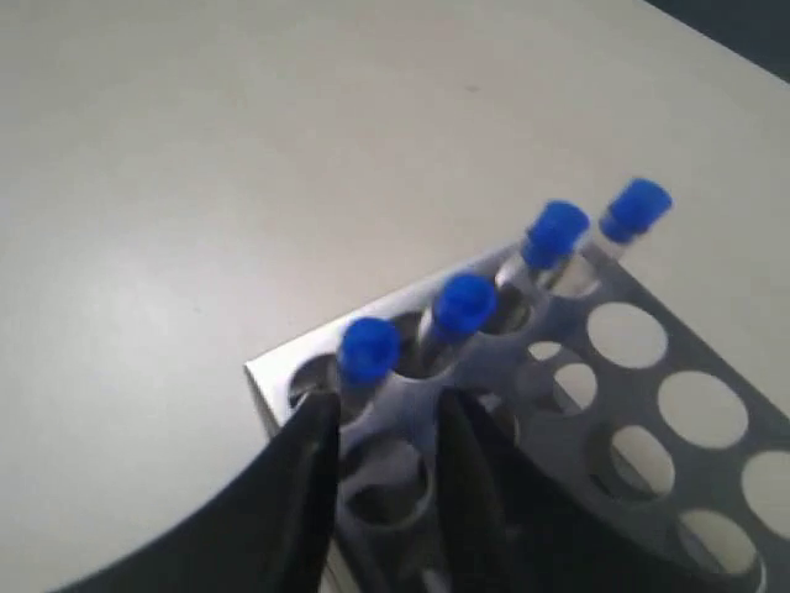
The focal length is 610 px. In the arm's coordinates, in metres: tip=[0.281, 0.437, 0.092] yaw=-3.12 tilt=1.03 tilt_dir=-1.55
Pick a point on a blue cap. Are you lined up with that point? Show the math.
Blue cap: at (643, 203)
Spot straight below the gripper: (387, 482)
Gap right in the image ~ 0.063 m
Gap up in the image ~ 0.060 m
Image right, in the arm's axes = (cos(yaw), sin(yaw)) = (cos(-3.12), sin(-3.12)) = (-1.000, -0.022)
Image up, in the arm's axes = (-sin(yaw), cos(yaw)) = (0.022, -1.000)
Move = gap right * image right + gap up * image up = 0.063 * (-1.000, -0.022) + 0.060 * (0.022, -1.000) = (-0.062, -0.061) m
New position = tip + move = (0.281, 0.437) + (-0.062, -0.061) = (0.219, 0.376) m
Distance to move = sqrt((-0.062)**2 + (-0.061)**2) = 0.087 m
Lined up (within 0.02 m)? 0.087 >= 0.02, so no
